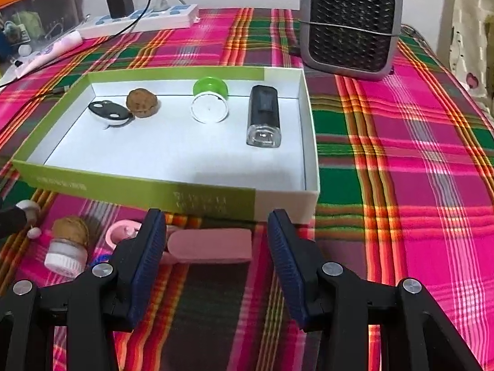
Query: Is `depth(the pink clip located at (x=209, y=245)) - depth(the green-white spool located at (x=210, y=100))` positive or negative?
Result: negative
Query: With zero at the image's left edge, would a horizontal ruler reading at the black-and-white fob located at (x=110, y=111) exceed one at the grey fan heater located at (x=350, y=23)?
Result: no
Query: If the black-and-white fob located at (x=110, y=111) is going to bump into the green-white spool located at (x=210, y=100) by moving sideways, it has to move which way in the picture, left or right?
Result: right
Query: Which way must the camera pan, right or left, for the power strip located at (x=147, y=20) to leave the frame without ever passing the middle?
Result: right
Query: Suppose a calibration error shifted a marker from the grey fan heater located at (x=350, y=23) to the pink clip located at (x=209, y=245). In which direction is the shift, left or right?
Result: left
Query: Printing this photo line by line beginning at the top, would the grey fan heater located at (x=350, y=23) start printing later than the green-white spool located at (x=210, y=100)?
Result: no
